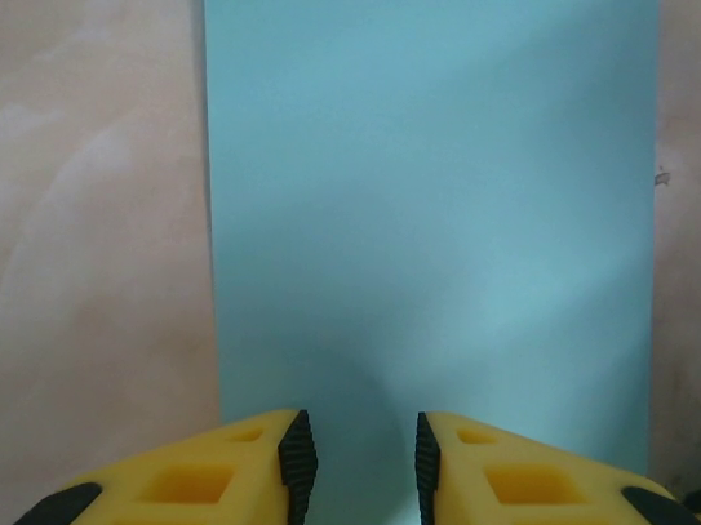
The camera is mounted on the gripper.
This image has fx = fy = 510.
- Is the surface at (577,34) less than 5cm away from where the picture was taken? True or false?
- False
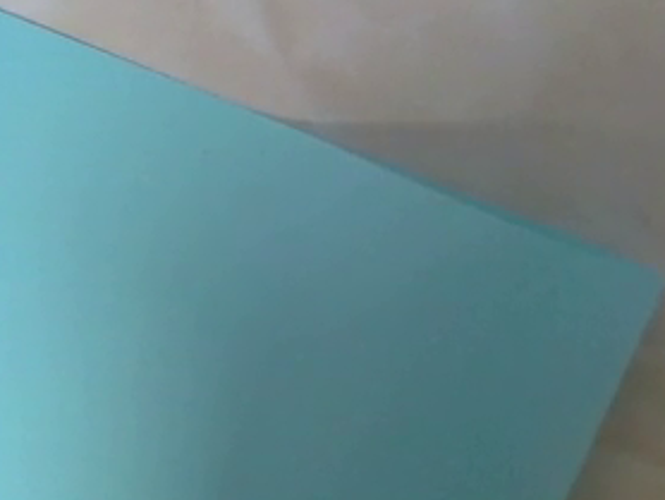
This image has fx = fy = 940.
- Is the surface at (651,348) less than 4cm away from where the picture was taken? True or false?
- False
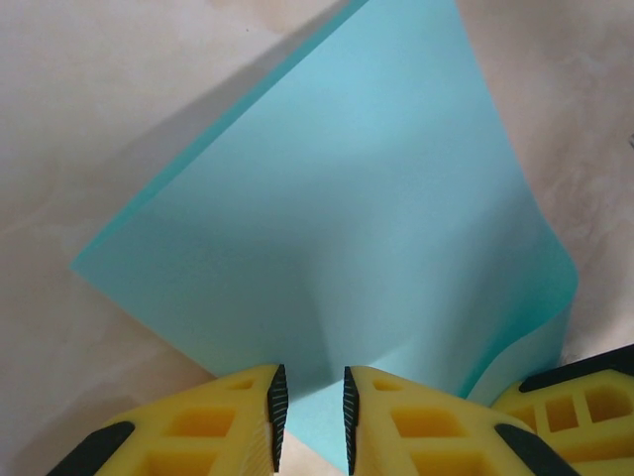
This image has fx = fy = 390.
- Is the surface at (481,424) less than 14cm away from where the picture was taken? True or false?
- True
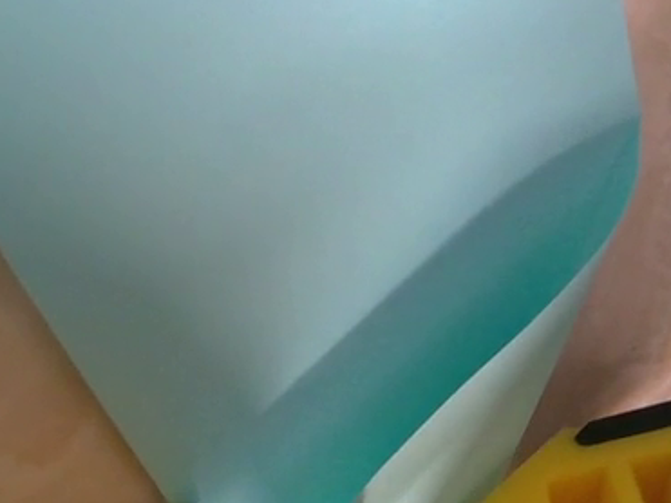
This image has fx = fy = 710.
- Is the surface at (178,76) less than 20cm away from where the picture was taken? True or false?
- True
